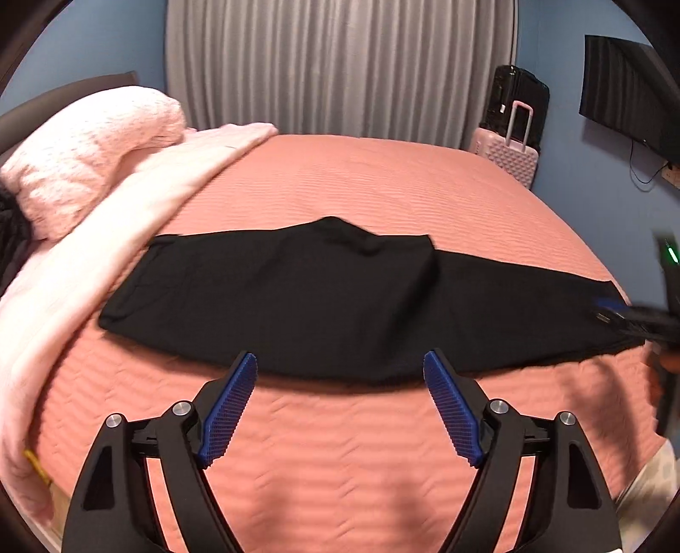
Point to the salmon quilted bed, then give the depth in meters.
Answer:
(360, 183), 0.624 meters

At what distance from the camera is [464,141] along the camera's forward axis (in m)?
1.430

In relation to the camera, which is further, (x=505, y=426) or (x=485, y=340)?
(x=485, y=340)

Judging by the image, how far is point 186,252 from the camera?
1.098 feet

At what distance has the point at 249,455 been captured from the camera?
171 mm

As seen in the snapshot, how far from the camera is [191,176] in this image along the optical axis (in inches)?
20.91

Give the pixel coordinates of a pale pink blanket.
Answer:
[106, 220]

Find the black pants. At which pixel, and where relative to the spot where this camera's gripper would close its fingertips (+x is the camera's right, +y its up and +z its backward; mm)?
[323, 297], offset (-21, 21, -165)

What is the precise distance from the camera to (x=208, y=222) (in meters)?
0.441

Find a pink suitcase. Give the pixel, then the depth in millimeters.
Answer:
[508, 154], 1175 millimeters

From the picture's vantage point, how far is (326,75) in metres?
1.214

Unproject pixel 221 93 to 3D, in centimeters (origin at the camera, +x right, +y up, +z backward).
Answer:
(-80.6, 127.9, -127.4)

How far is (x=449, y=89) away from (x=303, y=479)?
1.909 metres

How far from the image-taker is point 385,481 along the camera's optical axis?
16.5cm

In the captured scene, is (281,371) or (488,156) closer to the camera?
(281,371)

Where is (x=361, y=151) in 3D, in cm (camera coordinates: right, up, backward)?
(7.3, 50.6, -90.6)

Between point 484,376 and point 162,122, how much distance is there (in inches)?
43.53

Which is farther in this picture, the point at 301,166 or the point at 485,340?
the point at 301,166

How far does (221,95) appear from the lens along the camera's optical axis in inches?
50.53

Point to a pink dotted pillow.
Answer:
[84, 145]

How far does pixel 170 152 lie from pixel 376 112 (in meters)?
1.253

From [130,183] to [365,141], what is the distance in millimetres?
965
